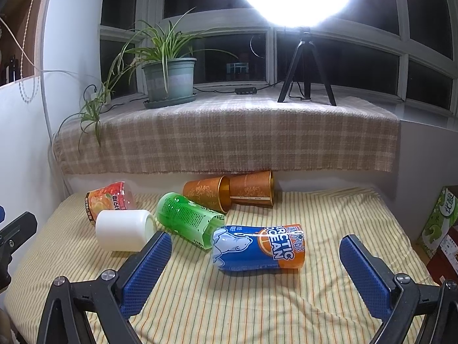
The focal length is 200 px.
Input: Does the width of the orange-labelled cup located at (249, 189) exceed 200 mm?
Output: No
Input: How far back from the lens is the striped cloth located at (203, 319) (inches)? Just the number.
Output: 8.0
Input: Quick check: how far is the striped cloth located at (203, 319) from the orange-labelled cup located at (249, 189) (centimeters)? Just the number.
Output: 25.0
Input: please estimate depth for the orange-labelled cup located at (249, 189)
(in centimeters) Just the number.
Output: 39.3
